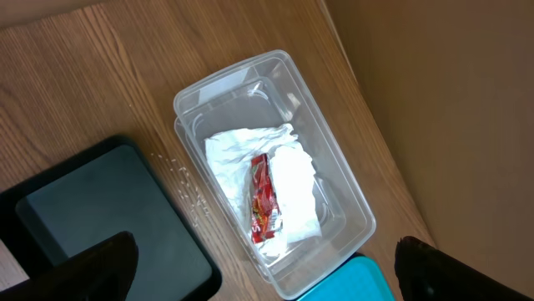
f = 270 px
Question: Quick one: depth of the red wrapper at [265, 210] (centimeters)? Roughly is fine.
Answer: From the lens, the red wrapper at [265, 210] is about 41 cm away.

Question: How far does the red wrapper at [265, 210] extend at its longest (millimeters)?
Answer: Based on the photo, the length of the red wrapper at [265, 210] is estimated at 129 mm.

